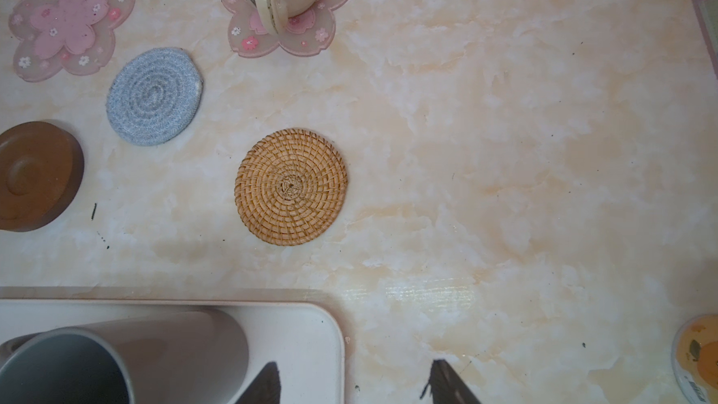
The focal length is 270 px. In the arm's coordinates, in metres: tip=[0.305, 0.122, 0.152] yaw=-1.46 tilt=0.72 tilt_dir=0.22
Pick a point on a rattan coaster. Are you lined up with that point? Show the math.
Rattan coaster: at (292, 178)
Where the gripper would land if lowered straight down: (367, 327)
Gap right in the picture ≈ -0.067 m
Gap up in the picture ≈ 0.126 m
Picture right, in the arm's axes = (cos(yaw), sin(yaw)) = (cos(-1.46), sin(-1.46)) = (0.111, -0.994)
Picture up, in the arm's axes = (-sin(yaw), cos(yaw)) = (0.994, 0.111)
Move = gap right × picture right + gap up × picture up = -0.067 × (0.111, -0.994) + 0.126 × (0.994, 0.111) = (0.118, 0.081) m
Goal = tip + move = (0.305, 0.122) + (0.118, 0.081) = (0.423, 0.203) m
Length of the move = √(0.118² + 0.081²) = 0.143 m
Lined up (within 0.02 m)? 0.143 ≥ 0.02, so no
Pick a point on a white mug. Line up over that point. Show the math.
White mug: at (274, 8)
Where the gripper would land if lowered straight down: (367, 327)
Gap right in the picture ≈ -0.070 m
Gap up in the picture ≈ 0.244 m
Picture right, in the arm's axes = (cos(yaw), sin(yaw)) = (cos(-1.46), sin(-1.46)) = (0.111, -0.994)
Picture up, in the arm's axes = (-sin(yaw), cos(yaw)) = (0.994, 0.111)
Move = gap right × picture right + gap up × picture up = -0.070 × (0.111, -0.994) + 0.244 × (0.994, 0.111) = (0.235, 0.097) m
Goal = tip + move = (0.305, 0.122) + (0.235, 0.097) = (0.540, 0.219) m
Length of the move = √(0.235² + 0.097²) = 0.254 m
Lined up before moving (within 0.02 m)? 0.254 ≥ 0.02, so no
